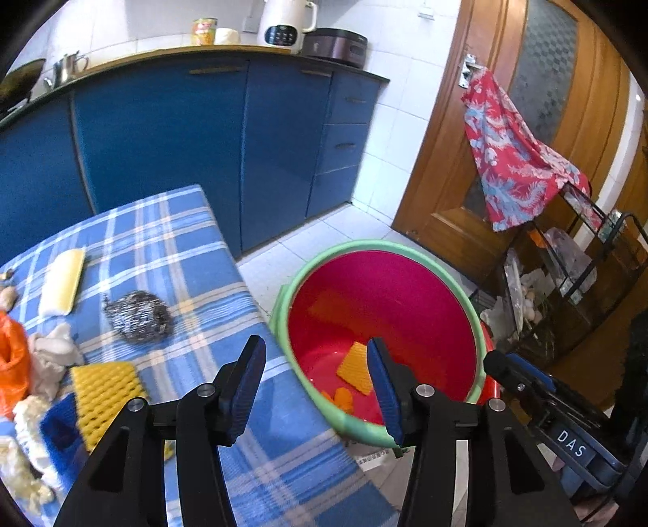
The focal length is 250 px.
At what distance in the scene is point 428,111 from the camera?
88.5 cm

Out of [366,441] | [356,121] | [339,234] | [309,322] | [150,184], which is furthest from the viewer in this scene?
[339,234]

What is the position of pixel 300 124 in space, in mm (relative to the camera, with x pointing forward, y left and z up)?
(775, 65, 547)

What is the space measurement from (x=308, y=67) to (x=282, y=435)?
0.925m

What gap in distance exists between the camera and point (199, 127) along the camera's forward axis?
1.674 feet

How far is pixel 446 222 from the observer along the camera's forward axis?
1.102 m

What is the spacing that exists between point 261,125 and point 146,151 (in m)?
0.365

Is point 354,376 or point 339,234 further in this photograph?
point 339,234

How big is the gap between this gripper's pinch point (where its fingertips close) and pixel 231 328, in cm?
9.7

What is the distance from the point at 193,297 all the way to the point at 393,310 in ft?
0.965

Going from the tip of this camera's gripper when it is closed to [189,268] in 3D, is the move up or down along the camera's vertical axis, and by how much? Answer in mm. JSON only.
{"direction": "up", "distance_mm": 44}

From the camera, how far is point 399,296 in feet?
1.191

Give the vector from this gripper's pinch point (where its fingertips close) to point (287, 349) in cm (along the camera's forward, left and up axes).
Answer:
(8.1, 2.7, -2.9)

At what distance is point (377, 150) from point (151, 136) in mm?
1077

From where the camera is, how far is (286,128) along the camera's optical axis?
742 millimetres

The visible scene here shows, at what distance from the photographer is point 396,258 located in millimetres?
326

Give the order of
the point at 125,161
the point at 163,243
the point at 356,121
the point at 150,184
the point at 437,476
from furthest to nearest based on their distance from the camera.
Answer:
the point at 356,121
the point at 150,184
the point at 125,161
the point at 163,243
the point at 437,476

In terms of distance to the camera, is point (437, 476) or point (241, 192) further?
point (241, 192)

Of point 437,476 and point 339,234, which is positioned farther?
point 339,234

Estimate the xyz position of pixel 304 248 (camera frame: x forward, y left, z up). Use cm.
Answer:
(111.5, 6.1, 12.7)

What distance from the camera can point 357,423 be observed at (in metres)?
0.166

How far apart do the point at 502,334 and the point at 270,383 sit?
886 mm

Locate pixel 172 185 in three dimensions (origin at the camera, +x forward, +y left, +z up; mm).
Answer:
(559, 392, 246)

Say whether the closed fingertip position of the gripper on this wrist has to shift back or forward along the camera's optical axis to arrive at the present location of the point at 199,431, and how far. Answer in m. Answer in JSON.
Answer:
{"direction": "back", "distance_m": 0.076}

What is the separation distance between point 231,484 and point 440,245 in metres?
1.311

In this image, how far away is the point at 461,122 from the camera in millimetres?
792

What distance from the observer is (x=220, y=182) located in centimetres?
68.5
